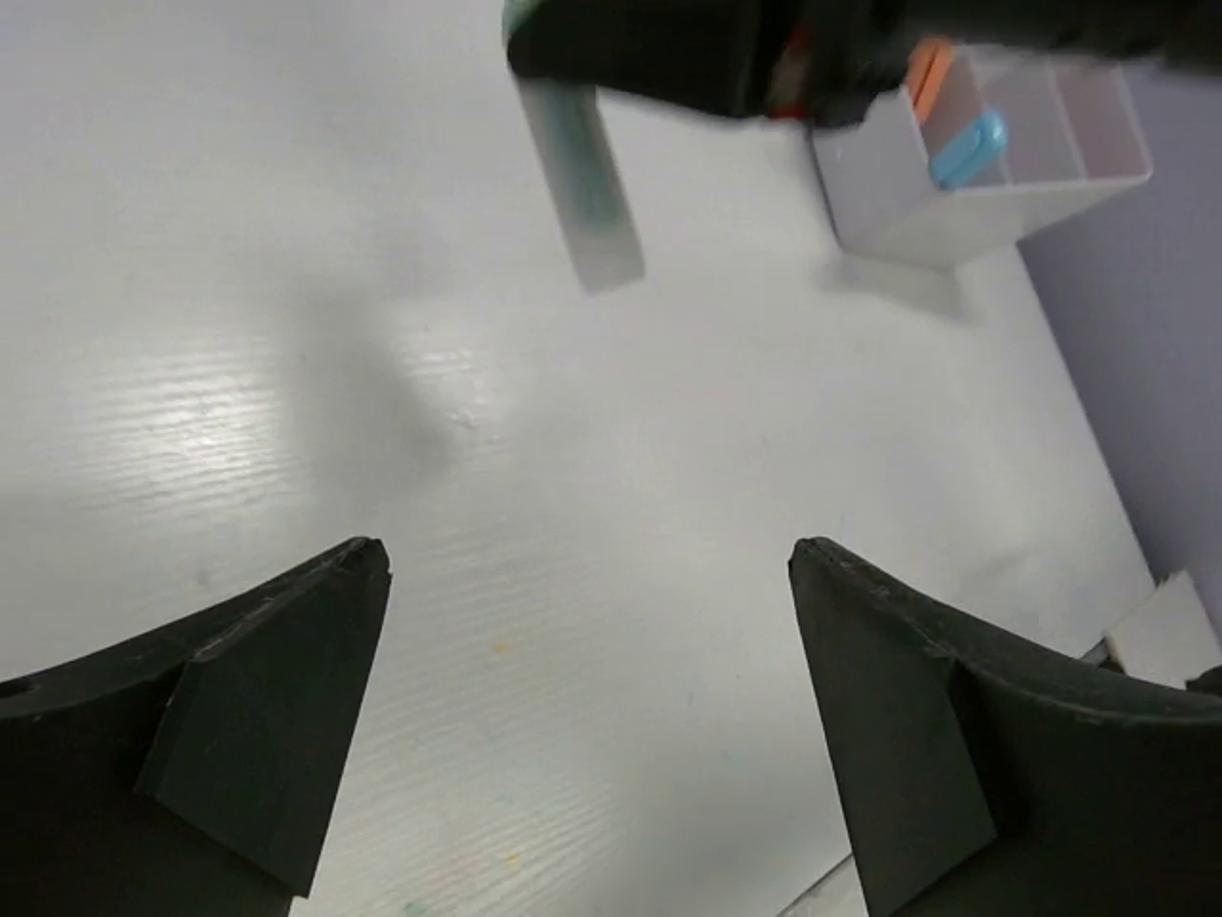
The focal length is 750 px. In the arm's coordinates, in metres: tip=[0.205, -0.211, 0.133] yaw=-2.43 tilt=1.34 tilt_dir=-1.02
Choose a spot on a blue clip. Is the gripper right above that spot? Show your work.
Blue clip: at (982, 142)
Where the gripper would land: (387, 645)
Offset right in the image ≈ 0.256 m
Offset up in the image ≈ 0.273 m
Image right, in the arm's axes = (cos(yaw), sin(yaw)) = (cos(-2.43), sin(-2.43)) = (-0.757, -0.653)
Image up, in the arm's axes = (-sin(yaw), cos(yaw)) = (0.653, -0.757)
Move = offset right × image right + offset up × image up = 0.256 × (-0.757, -0.653) + 0.273 × (0.653, -0.757) = (-0.016, -0.374) m
New position = tip + move = (0.205, -0.211) + (-0.016, -0.374) = (0.189, -0.585) m
Length of the move = √((-0.016)² + (-0.374)²) = 0.374 m
Lined up (within 0.02 m)? 0.374 ≥ 0.02, so no
